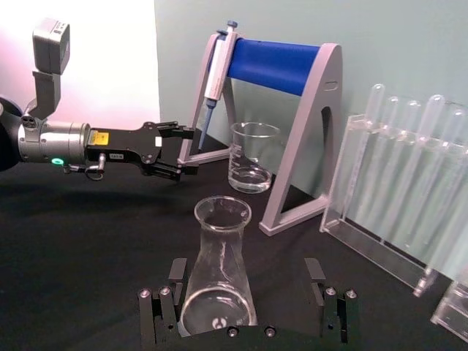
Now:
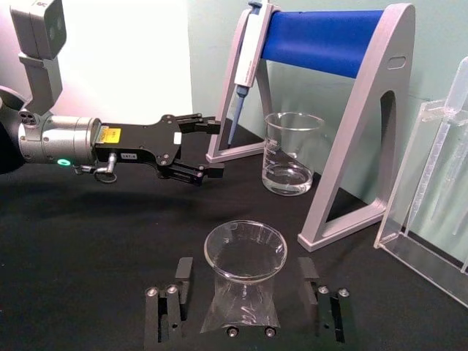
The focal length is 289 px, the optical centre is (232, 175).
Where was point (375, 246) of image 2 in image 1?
[321, 230]
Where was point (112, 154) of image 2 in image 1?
[102, 154]
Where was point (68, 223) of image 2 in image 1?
[53, 218]
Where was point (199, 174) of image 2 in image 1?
[178, 171]
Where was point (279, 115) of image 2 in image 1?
[243, 124]
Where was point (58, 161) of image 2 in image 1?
[53, 161]
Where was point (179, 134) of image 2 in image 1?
[159, 138]
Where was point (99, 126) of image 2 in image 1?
[89, 131]
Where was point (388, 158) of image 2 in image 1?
[329, 160]
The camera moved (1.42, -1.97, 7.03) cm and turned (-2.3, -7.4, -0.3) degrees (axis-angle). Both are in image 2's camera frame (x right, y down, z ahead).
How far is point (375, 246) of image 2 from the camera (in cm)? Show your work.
Match in image 1: (321, 230)
Lens distortion: small
Corrected for the turn = (321, 230) rotated by (2.3, 7.4, 0.3) degrees = (363, 221)
Parallax in y = 221 - 246 = -25 px
Pixels from centre = 221 - 175 = 46 px
Depth = (focal length · move down - pixels from centre · move ahead) / parallax = (289 · (-1.97) - 46 · 7.03) / (-25) = (-569.33 - 323.38) / (-25) = -892.71 / (-25) = 35.7 cm
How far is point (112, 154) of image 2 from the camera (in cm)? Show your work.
Match in image 1: (102, 154)
Lens distortion: small
Corrected for the turn = (102, 154) rotated by (2.3, 7.4, 0.3) degrees = (144, 143)
Parallax in x = 144 - 112 = 32 px
Pixels from centre = 144 - 232 = -88 px
Depth = (focal length · move right - pixels from centre · move ahead) / parallax = (289 · 1.42 - (-88) · 7.03) / 32 = (410.38 - (-618.64)) / 32 = 1029.02 / 32 = 32.2 cm
